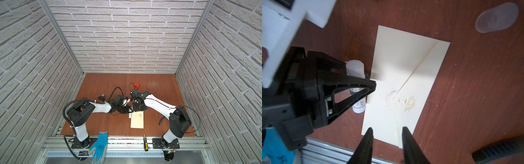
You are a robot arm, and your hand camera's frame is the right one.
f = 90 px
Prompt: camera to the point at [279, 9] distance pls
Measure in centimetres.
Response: Estimated at 6 cm.

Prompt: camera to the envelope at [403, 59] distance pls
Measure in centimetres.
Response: Estimated at 15 cm.

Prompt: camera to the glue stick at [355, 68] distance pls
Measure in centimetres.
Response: Estimated at 12 cm.

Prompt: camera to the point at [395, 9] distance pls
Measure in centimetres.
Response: Estimated at 13 cm.

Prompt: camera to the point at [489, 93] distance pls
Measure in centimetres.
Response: Estimated at 15 cm.

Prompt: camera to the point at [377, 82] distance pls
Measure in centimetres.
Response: Estimated at 17 cm.

